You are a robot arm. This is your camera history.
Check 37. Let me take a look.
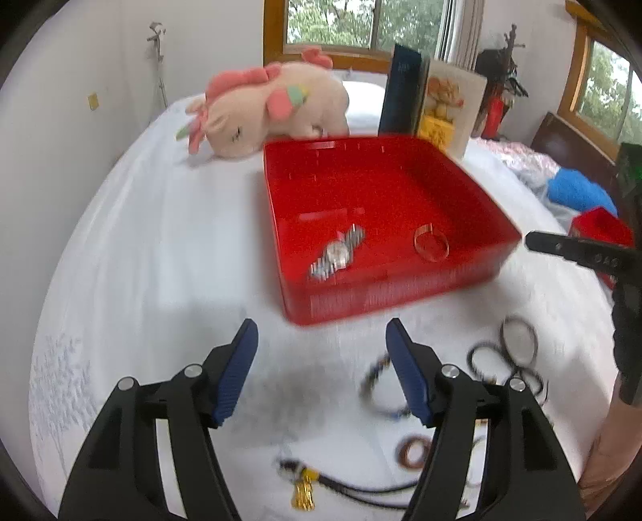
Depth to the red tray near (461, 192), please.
284 millimeters
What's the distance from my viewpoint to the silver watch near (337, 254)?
248 millimeters
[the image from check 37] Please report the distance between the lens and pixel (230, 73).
275 millimeters
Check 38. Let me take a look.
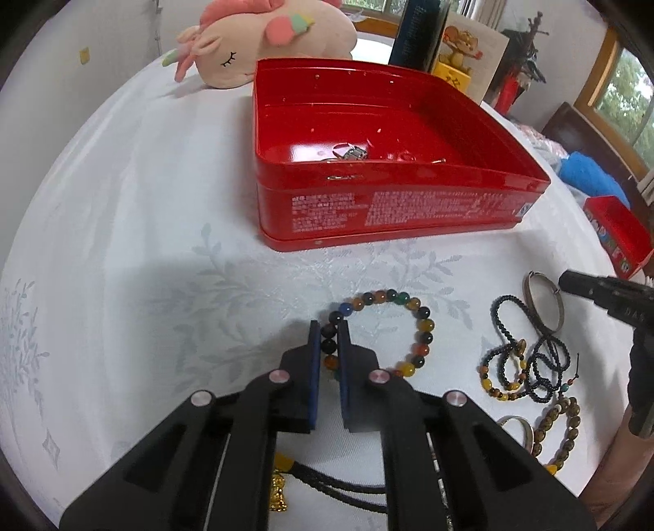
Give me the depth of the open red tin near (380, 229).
160 millimeters
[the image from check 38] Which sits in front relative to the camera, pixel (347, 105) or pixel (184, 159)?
Pixel (184, 159)
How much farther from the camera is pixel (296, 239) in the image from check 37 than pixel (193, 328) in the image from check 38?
146 millimeters
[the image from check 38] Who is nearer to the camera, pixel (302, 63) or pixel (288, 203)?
Pixel (288, 203)
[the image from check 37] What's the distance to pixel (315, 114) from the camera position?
380 millimeters
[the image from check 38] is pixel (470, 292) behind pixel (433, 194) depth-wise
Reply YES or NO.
YES
